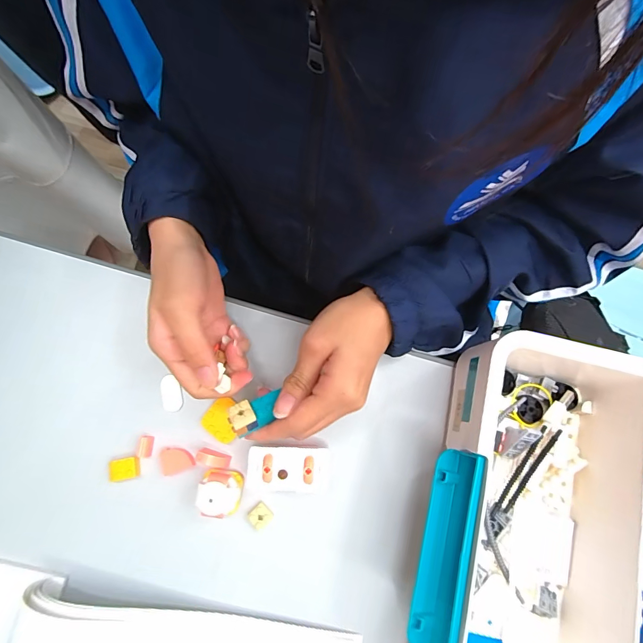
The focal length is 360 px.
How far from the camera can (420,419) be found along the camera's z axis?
1.013 feet

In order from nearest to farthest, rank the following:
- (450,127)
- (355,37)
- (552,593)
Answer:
(355,37) < (450,127) < (552,593)

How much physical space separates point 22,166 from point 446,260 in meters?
0.641

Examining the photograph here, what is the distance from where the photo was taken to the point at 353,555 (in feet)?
0.955

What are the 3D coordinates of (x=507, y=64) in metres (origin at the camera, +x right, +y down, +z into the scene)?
(0.084, -0.115, 0.163)

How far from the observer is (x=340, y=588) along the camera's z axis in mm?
285

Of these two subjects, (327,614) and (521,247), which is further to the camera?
(521,247)

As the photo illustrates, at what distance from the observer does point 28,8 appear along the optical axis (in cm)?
34.3

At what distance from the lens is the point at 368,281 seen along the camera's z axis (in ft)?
0.927

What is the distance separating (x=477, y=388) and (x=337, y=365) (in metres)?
0.099

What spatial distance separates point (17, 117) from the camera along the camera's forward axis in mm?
521

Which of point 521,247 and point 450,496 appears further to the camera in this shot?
point 521,247

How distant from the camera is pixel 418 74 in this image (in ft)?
0.547

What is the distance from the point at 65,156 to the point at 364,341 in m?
0.627

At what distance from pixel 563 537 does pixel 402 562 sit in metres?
0.124

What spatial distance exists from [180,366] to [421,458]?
20.5cm

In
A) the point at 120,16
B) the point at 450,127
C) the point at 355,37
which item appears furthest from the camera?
the point at 120,16

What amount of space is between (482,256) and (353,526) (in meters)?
0.246

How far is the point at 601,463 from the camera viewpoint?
26.7cm

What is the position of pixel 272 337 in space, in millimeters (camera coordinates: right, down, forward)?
(-44, 14, 328)

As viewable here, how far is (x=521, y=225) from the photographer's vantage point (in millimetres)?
311

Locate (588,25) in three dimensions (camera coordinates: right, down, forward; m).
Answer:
(0.111, -0.123, 0.151)

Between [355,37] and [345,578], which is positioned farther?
[345,578]
